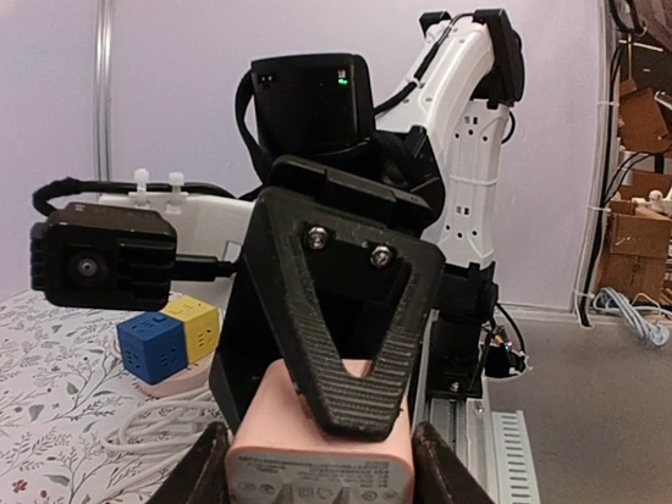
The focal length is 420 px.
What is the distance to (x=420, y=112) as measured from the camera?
296 mm

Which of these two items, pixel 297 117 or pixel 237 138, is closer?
pixel 297 117

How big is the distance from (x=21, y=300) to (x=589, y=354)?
3.232 feet

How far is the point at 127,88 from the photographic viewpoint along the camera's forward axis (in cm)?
79.7

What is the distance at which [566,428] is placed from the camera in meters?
0.39

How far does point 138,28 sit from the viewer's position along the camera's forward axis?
0.75 metres

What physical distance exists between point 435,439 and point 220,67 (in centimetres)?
80.2

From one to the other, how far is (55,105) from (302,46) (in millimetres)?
525

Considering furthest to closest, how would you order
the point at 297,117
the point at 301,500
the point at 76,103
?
the point at 76,103
the point at 297,117
the point at 301,500

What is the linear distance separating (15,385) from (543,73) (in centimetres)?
91.8

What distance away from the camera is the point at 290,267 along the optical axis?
0.11 metres

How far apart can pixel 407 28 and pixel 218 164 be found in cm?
44.3

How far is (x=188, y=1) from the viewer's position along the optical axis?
2.331 feet

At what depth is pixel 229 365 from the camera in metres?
0.14

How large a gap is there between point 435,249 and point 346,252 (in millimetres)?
33

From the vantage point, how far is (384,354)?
10.0 cm

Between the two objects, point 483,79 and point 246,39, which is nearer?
point 483,79

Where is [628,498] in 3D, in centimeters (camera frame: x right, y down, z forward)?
(27.8, 23.6, 28.1)

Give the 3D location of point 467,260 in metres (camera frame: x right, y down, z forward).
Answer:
(0.152, 0.011, 0.468)

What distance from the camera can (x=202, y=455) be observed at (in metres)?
0.08

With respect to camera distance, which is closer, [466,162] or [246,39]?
[466,162]

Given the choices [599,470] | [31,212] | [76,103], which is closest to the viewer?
[599,470]

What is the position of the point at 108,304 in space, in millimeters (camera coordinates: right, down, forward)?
(-85, 21, 139)
